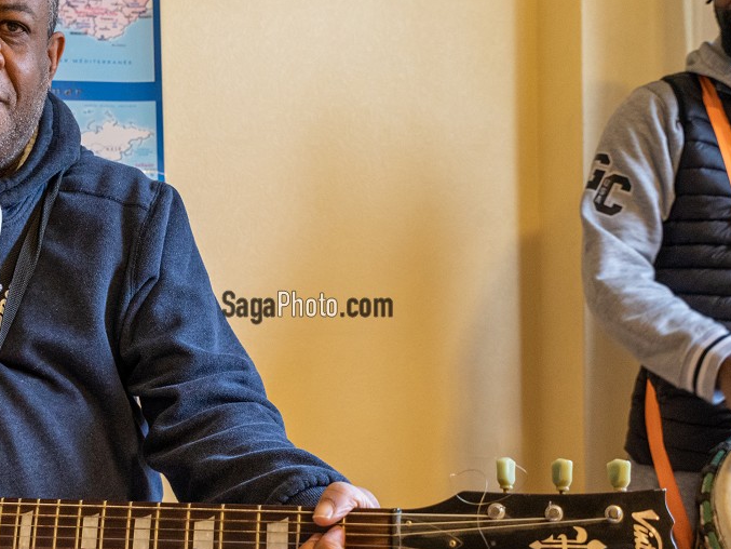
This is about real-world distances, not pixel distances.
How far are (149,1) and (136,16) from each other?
4 centimetres

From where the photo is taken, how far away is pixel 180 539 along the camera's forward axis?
4.12 ft

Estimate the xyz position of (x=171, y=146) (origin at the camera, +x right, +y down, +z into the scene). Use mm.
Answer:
(-422, -277, 2426)

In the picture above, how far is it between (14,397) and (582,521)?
2.50 feet

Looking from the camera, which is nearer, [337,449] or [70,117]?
[70,117]

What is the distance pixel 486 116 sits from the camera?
2.77 meters

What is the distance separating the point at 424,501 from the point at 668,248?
892 millimetres

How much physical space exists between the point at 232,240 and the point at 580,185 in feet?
2.75

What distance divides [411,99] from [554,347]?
2.27 ft

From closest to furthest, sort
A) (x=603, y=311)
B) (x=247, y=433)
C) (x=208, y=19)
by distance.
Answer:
(x=247, y=433), (x=603, y=311), (x=208, y=19)

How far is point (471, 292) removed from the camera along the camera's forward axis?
2.75m

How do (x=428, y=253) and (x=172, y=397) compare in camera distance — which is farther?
(x=428, y=253)

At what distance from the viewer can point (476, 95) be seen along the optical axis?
109 inches

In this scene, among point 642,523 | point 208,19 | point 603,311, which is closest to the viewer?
point 642,523

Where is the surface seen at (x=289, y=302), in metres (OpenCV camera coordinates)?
(-0.17, 0.06, 2.55)

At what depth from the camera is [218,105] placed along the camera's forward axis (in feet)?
8.09

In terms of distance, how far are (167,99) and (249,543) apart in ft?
4.57

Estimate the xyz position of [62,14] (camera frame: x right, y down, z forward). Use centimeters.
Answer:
(-63, -54, 231)

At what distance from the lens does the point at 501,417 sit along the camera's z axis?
2.78 metres

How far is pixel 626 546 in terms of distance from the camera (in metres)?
1.12

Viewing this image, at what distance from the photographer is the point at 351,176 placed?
103 inches

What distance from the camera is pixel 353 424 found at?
2.62m
